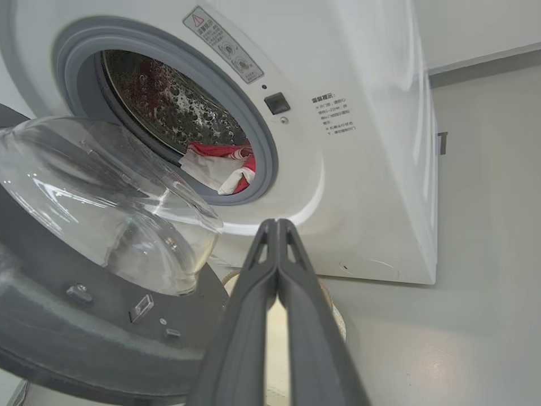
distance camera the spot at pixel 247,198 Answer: 47.6 centimeters
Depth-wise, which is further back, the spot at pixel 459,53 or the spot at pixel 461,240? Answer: the spot at pixel 459,53
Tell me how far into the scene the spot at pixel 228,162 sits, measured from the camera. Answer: 56.3 centimeters
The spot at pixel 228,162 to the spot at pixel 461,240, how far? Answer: 49.7 centimeters
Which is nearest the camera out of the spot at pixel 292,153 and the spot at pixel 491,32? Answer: the spot at pixel 292,153
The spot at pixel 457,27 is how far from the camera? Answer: 67.8 centimeters
